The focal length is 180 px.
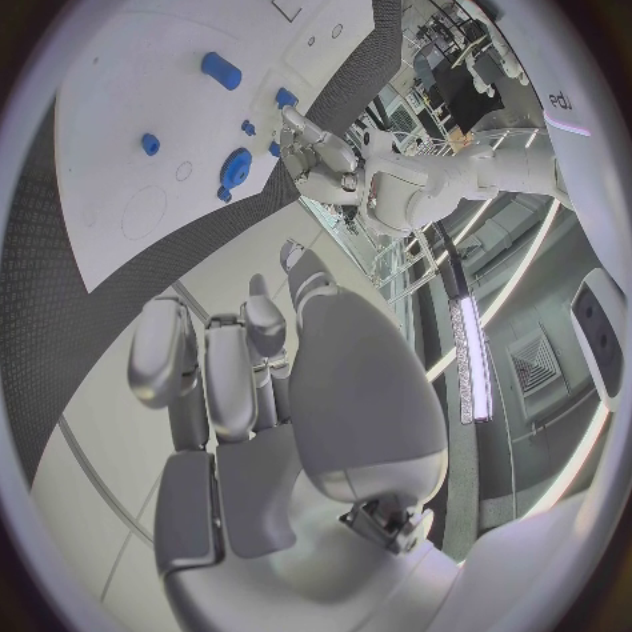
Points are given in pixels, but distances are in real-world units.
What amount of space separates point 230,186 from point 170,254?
14.0 centimetres

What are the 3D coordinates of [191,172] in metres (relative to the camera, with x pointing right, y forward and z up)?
(-0.158, 0.169, 0.148)

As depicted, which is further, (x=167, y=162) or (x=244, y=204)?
(x=244, y=204)

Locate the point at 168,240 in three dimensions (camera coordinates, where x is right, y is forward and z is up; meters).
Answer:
(-0.231, 0.216, 0.096)

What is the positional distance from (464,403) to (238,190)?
2.551 ft

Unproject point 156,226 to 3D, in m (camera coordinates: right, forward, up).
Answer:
(-0.212, 0.171, 0.097)

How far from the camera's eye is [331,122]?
0.391 meters

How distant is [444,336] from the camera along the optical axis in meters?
2.265

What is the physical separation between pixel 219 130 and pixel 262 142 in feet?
0.362

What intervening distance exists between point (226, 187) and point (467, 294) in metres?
0.785

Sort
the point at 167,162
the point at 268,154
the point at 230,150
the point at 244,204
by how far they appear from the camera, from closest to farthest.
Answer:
the point at 167,162, the point at 230,150, the point at 268,154, the point at 244,204

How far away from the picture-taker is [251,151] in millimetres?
246

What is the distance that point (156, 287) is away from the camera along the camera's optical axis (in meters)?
0.258

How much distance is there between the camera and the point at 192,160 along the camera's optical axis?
0.513ft

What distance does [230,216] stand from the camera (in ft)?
1.187

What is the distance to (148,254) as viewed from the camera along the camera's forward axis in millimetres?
189

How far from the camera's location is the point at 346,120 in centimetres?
45.5

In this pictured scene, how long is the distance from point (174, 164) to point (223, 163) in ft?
0.302

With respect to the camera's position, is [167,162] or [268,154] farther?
[268,154]

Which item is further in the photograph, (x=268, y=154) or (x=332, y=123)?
(x=332, y=123)

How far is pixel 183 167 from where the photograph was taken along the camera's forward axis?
0.151m

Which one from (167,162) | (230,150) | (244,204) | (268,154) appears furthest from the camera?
(244,204)

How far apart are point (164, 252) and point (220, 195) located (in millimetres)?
122
